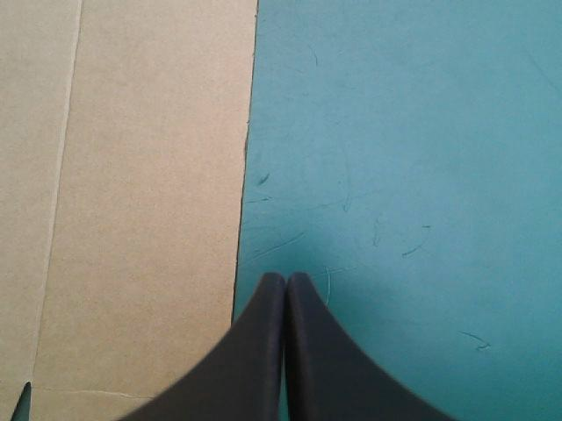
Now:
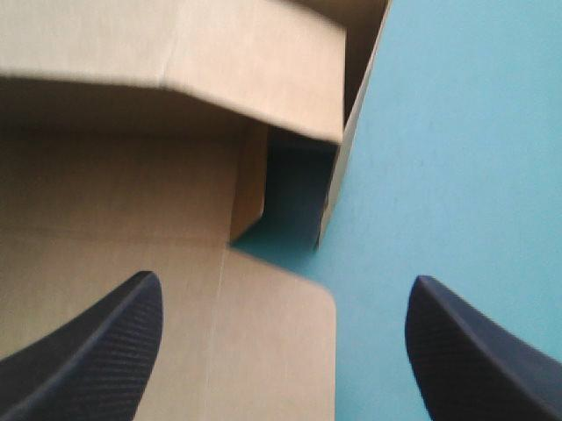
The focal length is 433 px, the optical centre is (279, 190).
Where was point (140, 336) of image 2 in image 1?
on the gripper
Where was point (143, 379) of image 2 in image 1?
on the gripper
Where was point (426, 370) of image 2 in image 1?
on the gripper
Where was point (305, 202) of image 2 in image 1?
out of view
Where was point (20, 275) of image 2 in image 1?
out of view
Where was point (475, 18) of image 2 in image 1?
out of view
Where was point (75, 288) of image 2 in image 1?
out of view
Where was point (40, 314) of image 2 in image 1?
out of view
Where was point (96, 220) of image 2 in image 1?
out of view
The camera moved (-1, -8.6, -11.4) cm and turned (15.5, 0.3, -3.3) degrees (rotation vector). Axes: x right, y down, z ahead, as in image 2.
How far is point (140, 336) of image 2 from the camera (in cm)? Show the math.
Same point in image 1: it moves with the camera, so can't triangulate
Depth ≈ 10.4 cm
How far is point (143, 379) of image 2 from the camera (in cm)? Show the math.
Same point in image 1: it moves with the camera, so can't triangulate
Depth ≈ 10.9 cm
